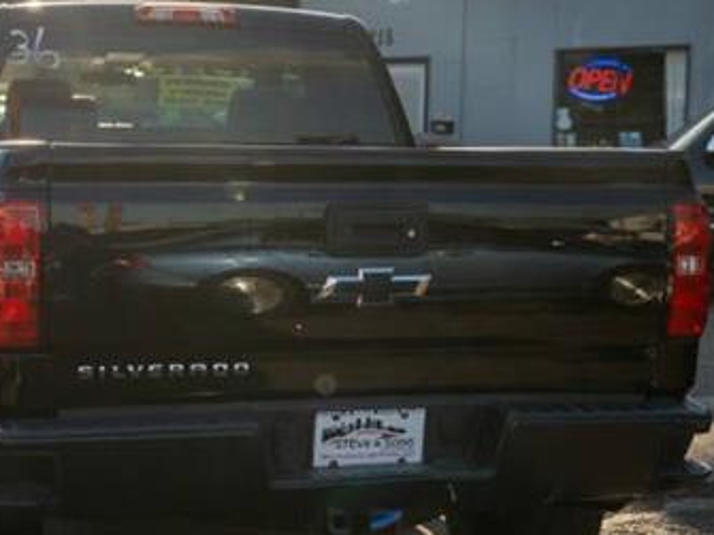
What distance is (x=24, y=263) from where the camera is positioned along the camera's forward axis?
354 cm

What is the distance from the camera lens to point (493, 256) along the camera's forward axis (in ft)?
13.0

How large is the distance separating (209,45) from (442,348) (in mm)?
2275

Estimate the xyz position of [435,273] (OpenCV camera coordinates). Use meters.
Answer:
(0.21, 0.02, 3.90)

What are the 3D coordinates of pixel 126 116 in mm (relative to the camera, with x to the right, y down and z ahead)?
(-893, -587, 5619)

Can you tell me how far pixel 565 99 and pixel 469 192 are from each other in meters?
15.0

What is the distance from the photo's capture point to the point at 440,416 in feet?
13.0

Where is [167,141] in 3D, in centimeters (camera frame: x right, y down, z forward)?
(-73, -48, 558)

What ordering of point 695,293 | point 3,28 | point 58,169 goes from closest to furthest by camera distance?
point 58,169 < point 695,293 < point 3,28

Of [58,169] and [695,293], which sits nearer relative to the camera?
[58,169]

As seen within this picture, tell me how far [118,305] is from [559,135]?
1543 cm

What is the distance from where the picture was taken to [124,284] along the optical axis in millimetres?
3643

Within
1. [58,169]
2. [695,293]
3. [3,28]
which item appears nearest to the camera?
[58,169]

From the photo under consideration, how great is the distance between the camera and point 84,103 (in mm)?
5443

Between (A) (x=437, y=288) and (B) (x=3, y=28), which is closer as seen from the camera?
(A) (x=437, y=288)

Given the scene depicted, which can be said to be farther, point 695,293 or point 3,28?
point 3,28

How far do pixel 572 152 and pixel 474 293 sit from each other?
1.62ft

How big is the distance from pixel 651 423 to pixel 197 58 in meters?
2.53

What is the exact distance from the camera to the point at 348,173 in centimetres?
384

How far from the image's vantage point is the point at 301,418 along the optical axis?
12.6 feet

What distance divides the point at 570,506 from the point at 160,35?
2.48 m

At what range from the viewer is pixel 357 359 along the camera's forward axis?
153 inches

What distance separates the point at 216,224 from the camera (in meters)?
3.72
